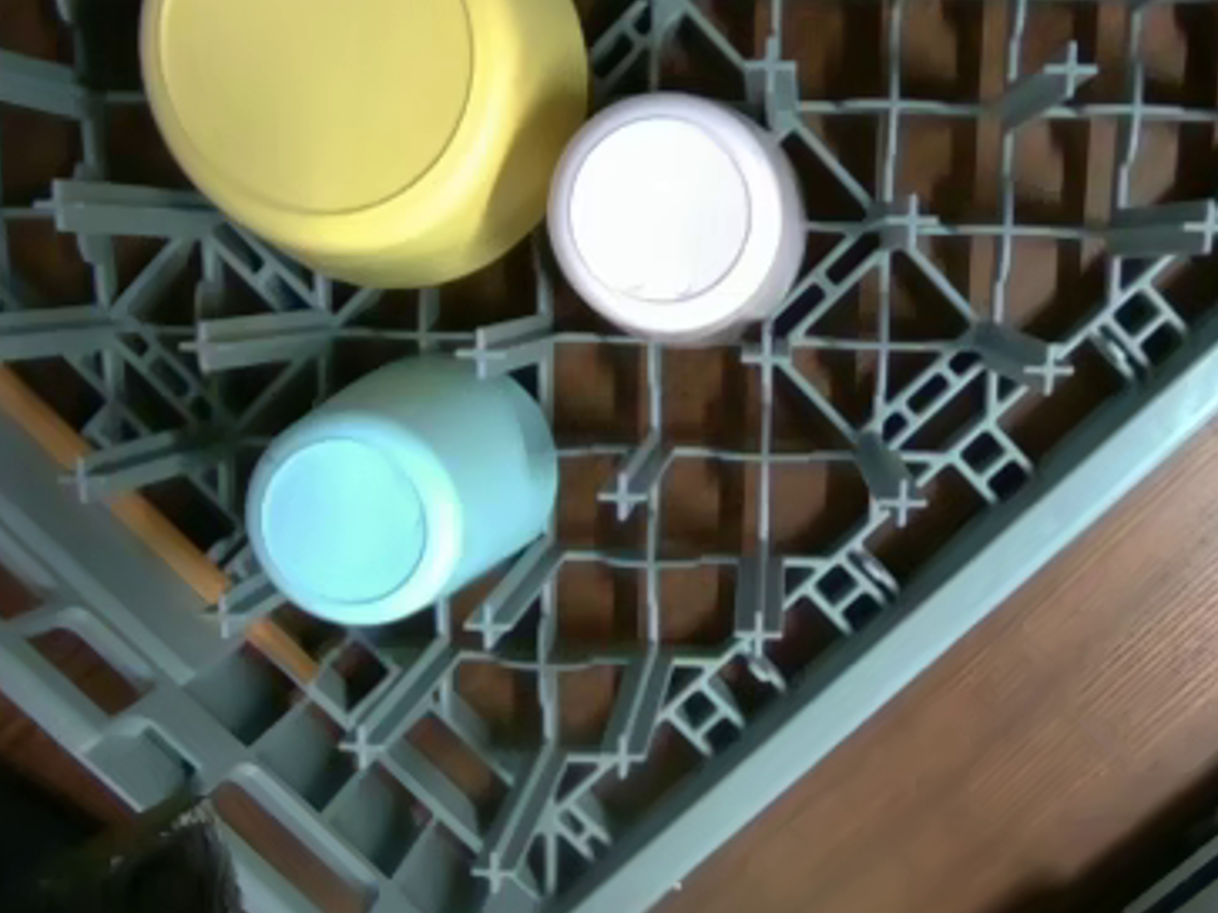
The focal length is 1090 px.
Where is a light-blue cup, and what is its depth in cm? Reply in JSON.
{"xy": [400, 491], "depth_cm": 27.8}
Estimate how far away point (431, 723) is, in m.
0.399
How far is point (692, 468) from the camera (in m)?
0.379
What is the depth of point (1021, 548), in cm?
36.0
